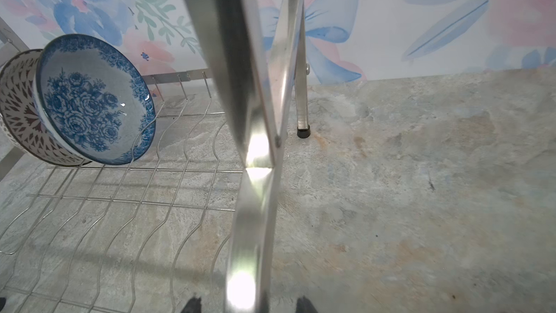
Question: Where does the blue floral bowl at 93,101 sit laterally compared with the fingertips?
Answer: Should be 0.172 m to the left.

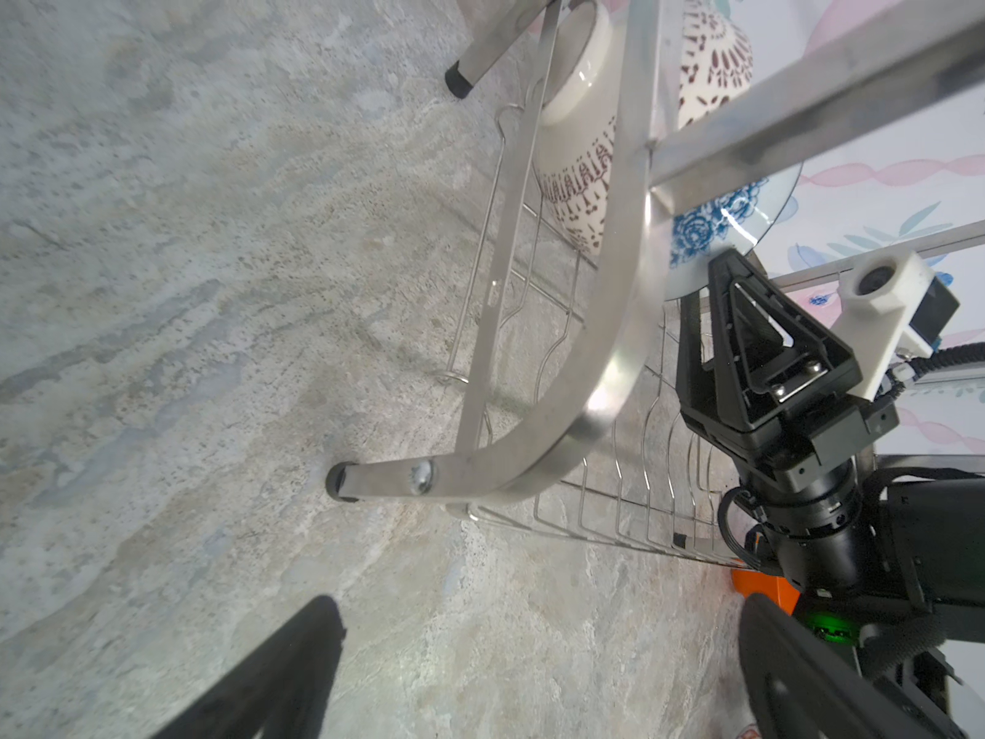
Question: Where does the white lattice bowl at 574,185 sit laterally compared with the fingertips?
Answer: Should be 0.015 m to the right.

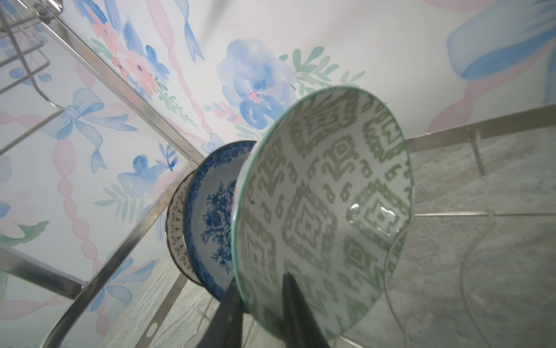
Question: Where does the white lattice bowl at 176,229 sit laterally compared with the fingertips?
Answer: Should be 0.078 m to the left.

